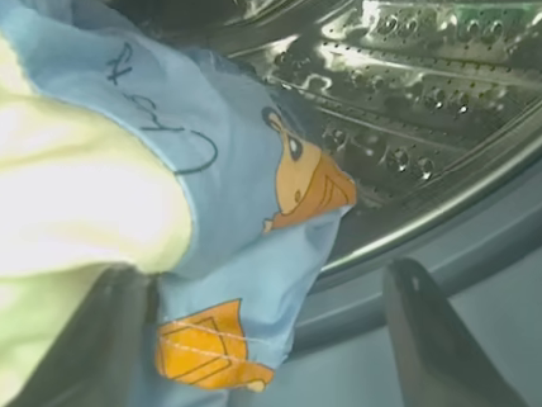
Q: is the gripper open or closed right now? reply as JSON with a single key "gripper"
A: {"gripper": "open"}
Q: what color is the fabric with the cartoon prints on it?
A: The fabric with the cartoon prints is light blue.
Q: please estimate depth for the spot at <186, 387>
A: 17.0 centimetres
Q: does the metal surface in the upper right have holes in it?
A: Yes, the metal surface has holes in it.
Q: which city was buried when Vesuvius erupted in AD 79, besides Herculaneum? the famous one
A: Pompeii was buried by the eruption of Vesuvius in AD 79.
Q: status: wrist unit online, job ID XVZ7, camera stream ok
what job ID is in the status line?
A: The job ID is XVZ7.
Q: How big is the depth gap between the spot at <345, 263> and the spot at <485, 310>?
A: 3.6 centimetres
